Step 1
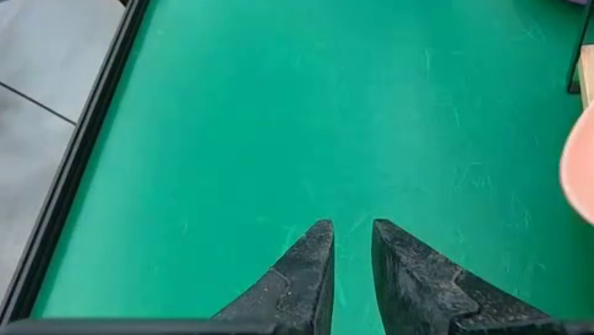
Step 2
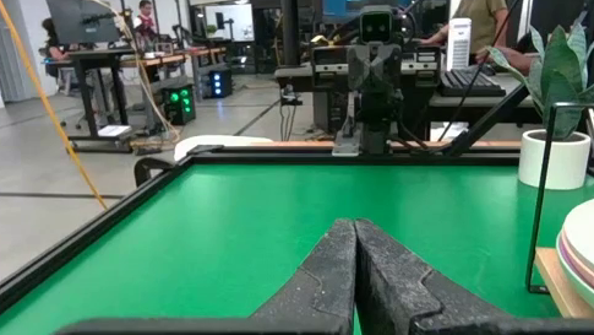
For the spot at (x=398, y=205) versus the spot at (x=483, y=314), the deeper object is the spot at (x=398, y=205).
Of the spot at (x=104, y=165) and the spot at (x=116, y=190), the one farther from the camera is the spot at (x=104, y=165).
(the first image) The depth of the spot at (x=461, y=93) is 13 inches.
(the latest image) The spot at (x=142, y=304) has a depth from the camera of 15 inches.
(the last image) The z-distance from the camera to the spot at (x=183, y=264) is 18 inches.
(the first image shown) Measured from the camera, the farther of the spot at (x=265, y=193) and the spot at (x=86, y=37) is the spot at (x=86, y=37).
